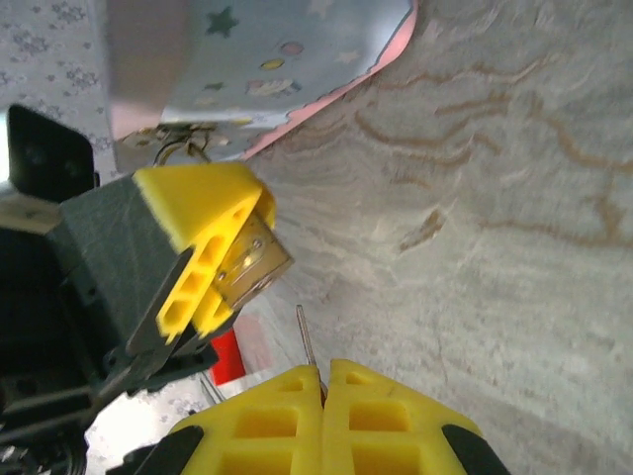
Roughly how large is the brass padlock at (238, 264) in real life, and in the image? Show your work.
True size ≈ 2.9 cm
Endpoints: (214, 285), (275, 235)
Apparent size = √((275 - 214)² + (285 - 235)²) = 79 px
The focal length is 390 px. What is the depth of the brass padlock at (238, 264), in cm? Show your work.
Distance = focal length × true size / apparent size = 390 × 2.9 / 79 = 14.3 cm
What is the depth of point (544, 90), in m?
0.079
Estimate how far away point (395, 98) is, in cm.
11.8
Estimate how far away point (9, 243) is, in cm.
13.2
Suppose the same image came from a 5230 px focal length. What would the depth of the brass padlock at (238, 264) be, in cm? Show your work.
Distance = focal length × true size / apparent size = 5230 × 2.9 / 79 = 192.0 cm
